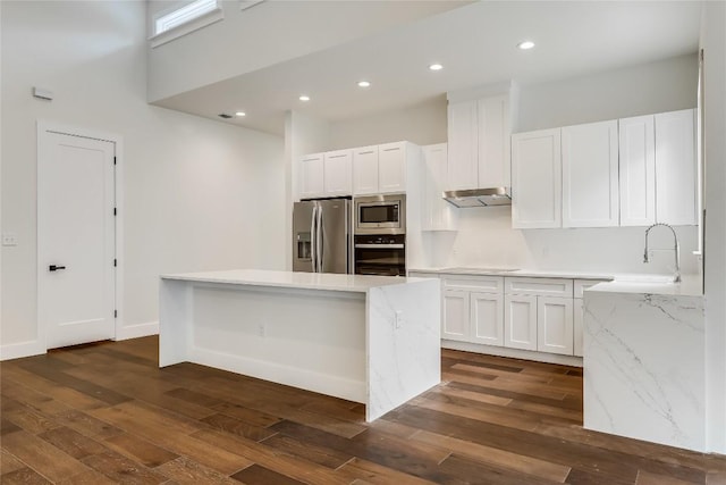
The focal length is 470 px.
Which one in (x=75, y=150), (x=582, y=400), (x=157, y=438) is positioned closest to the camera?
(x=157, y=438)

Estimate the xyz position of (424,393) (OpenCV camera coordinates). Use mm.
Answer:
(450, 1098, 3396)

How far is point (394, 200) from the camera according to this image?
5156mm

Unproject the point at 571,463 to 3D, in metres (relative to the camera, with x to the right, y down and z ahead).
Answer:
(1.04, 1.10, 2.33)

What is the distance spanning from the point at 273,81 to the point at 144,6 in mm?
2281

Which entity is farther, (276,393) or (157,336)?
(157,336)

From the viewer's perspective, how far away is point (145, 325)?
566 cm

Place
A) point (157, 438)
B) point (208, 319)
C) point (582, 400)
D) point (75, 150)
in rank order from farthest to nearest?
point (75, 150) → point (208, 319) → point (582, 400) → point (157, 438)

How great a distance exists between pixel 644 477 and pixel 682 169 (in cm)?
274

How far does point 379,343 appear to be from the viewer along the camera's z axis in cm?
297

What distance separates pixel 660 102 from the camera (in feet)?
14.0

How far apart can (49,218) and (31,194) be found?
284 mm

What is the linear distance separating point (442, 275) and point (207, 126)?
12.6 feet

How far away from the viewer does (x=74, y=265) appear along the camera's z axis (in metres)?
5.04

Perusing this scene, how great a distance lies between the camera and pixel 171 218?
595 cm

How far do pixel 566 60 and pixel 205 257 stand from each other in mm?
4839

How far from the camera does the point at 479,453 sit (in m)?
2.43

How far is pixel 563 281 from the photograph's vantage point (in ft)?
13.5

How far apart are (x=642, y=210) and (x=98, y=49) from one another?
5855 mm

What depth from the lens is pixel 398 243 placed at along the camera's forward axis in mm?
5129

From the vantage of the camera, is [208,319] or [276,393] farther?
[208,319]

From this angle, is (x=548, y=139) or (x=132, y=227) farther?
(x=132, y=227)

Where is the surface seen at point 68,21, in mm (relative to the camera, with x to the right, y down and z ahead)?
(-3156, -2372, 5004)
